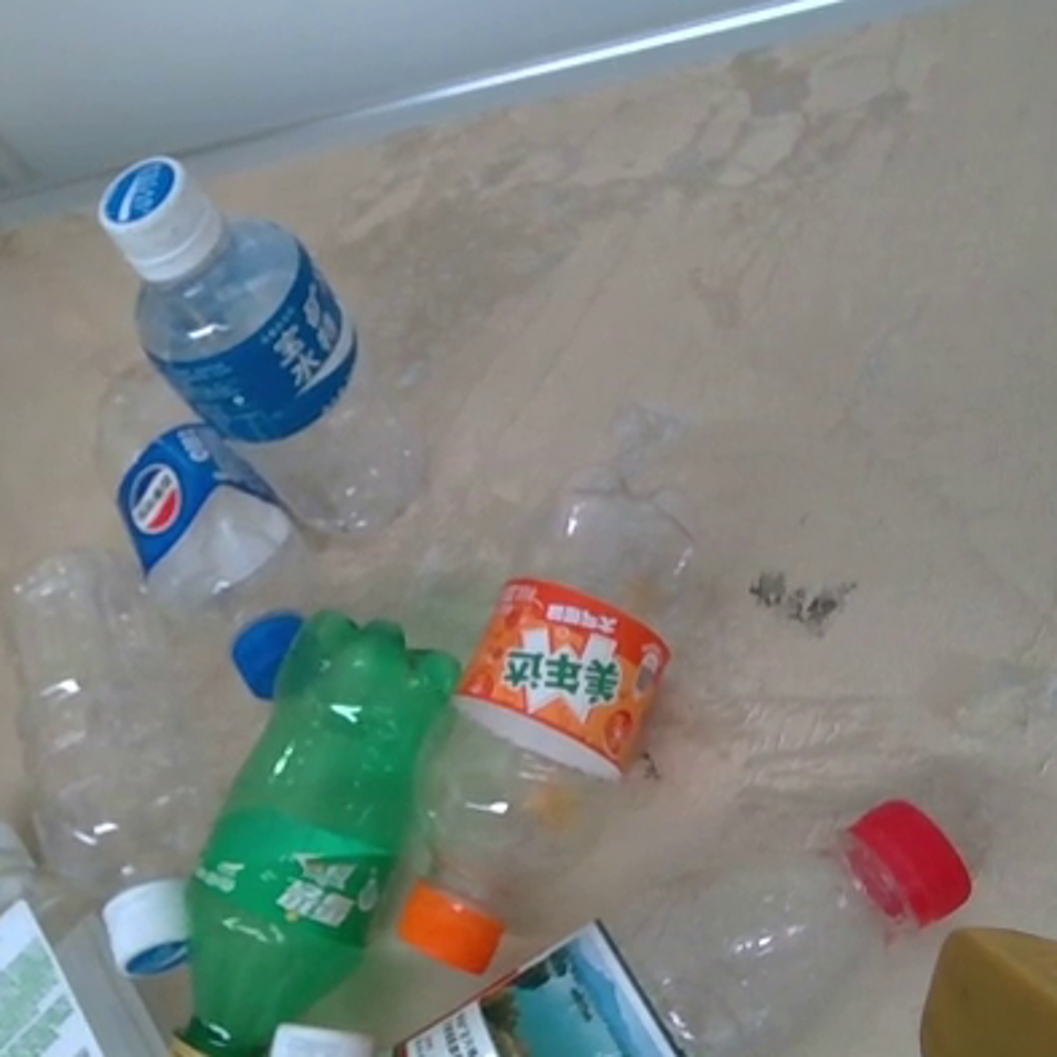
In camera terms, the target is the red-capped bottle near column 663, row 1018: what left/right, up/down and forward/back move should the orange-labelled bottle near column 562, row 677 make to get there? [m]

right 0.019 meters, down 0.078 meters and back 0.054 meters

Assuming the green bottle near column 309, row 846 stays put, should the red-capped bottle near column 663, row 1018 be carried down or up in the picture to reach it?

up

Going by the photo, to move the red-capped bottle near column 663, row 1018 to where the green bottle near column 309, row 846 is, would you go right or left?

left

Based on the photo, is the orange-labelled bottle near column 562, row 677 too wide to grip with fingers that open to 0.1 meters?

no

